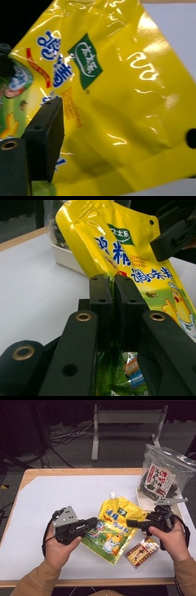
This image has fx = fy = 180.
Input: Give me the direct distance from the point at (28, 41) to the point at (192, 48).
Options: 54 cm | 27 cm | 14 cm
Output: 27 cm
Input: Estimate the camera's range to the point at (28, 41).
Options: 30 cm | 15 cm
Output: 15 cm
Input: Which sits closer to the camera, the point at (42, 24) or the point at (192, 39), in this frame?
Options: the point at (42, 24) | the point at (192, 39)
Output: the point at (42, 24)
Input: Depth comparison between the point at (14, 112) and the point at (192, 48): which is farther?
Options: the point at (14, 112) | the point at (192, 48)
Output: the point at (192, 48)
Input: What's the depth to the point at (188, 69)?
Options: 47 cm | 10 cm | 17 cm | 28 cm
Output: 28 cm
